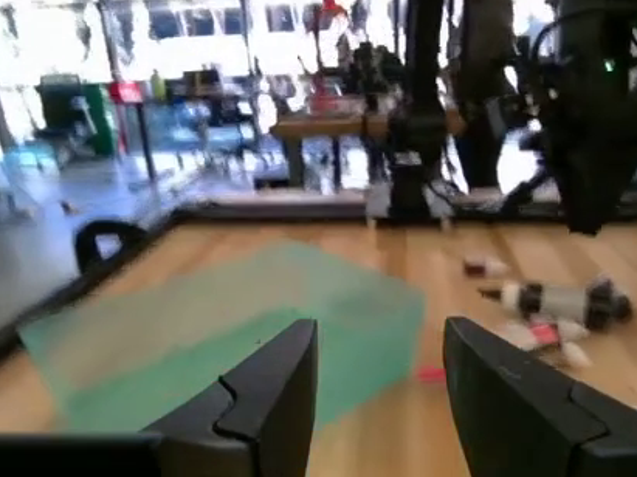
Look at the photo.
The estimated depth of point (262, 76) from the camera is 395cm.
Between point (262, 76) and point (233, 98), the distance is 28cm.
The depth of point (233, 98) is 396cm.
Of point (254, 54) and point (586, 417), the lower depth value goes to point (586, 417).
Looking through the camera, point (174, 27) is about 391cm away.
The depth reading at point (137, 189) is 408cm.
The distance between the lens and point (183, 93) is 399cm.
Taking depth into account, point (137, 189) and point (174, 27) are 128cm apart.
